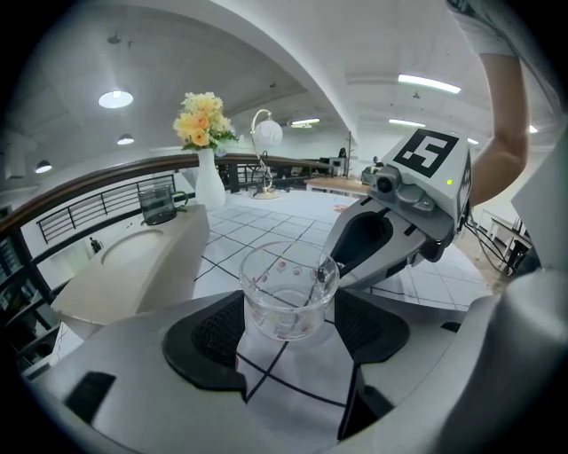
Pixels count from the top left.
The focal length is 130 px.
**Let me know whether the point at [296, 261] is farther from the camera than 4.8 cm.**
yes

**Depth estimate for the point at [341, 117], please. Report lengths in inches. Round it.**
approx. 92 in

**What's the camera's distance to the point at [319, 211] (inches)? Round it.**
approx. 17 in

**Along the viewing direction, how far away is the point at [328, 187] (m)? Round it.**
approx. 1.35 m

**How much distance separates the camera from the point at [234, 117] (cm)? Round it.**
approx. 435 cm

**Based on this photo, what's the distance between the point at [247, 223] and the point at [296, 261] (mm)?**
approx. 235 mm

